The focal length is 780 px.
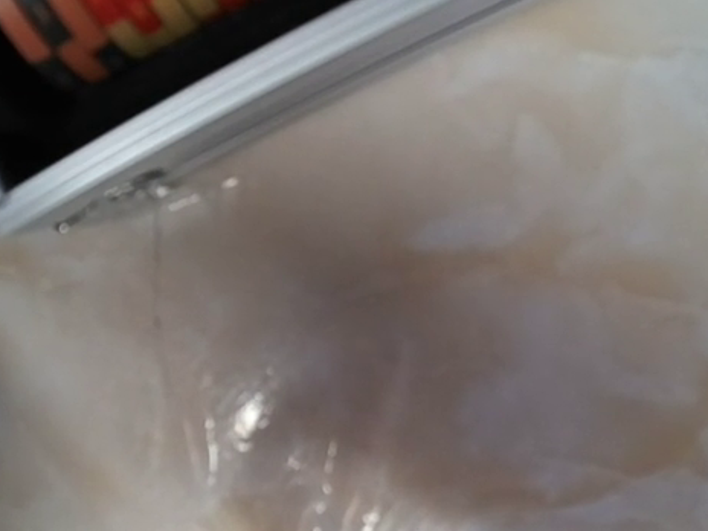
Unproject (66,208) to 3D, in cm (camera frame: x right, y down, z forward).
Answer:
(-3.9, -0.8, 10.3)

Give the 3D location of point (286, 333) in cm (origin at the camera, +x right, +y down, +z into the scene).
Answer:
(-1.1, 1.1, 12.8)

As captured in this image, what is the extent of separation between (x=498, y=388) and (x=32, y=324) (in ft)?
0.277

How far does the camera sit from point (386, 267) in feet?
0.405

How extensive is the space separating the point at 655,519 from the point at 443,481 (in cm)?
3.6

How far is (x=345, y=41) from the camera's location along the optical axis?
0.289 ft

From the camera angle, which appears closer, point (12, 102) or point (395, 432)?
point (12, 102)

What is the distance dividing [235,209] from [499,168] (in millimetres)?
43

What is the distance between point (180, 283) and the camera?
13.1 cm

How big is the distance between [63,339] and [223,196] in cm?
4.1

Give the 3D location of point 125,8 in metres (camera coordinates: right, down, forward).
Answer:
(-0.027, -0.031, 0.090)

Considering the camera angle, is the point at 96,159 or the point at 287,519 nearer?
the point at 96,159

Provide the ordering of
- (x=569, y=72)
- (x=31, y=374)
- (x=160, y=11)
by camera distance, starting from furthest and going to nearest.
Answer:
1. (x=31, y=374)
2. (x=569, y=72)
3. (x=160, y=11)

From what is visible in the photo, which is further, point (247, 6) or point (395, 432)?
point (395, 432)

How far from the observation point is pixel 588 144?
11.5 cm

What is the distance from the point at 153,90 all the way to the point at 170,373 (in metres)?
0.054

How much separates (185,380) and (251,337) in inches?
0.58

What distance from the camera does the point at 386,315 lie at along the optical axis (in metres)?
0.124

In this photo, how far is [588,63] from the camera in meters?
0.114

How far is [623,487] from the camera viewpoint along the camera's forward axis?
0.120 m

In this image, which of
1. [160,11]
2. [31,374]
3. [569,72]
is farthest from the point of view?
[31,374]

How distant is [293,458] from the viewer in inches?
5.12

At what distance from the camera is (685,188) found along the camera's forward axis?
0.370 feet
